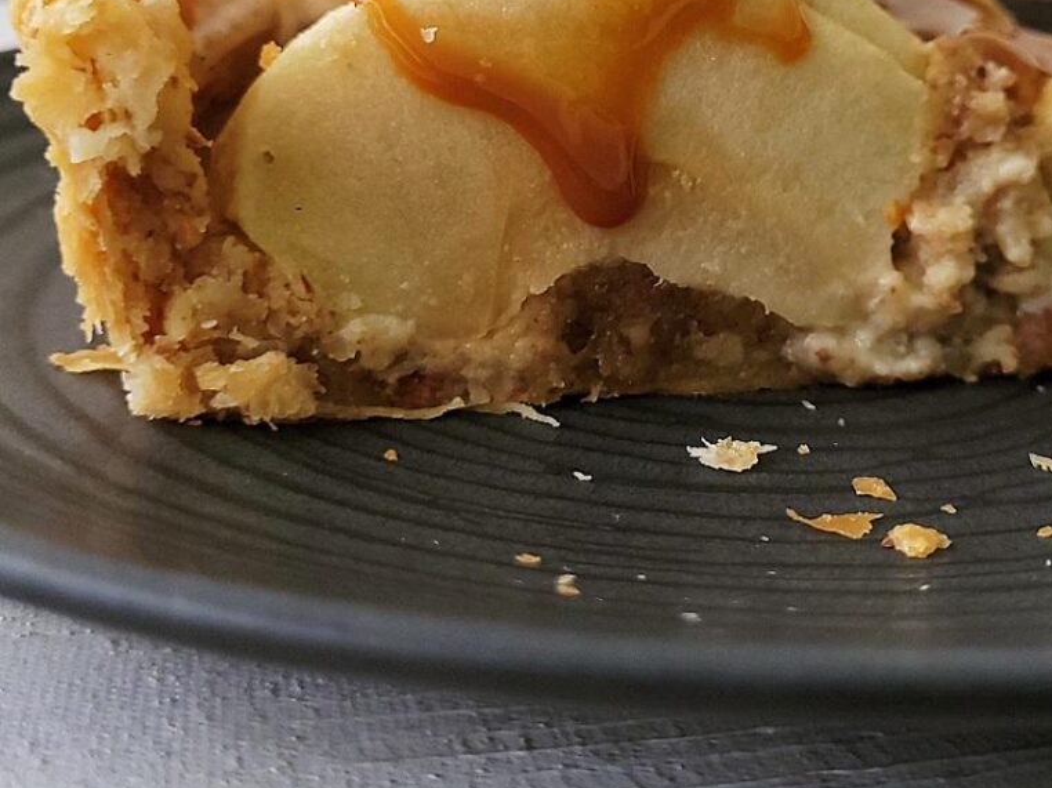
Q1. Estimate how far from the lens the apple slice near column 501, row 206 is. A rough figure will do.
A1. Approx. 9 in.

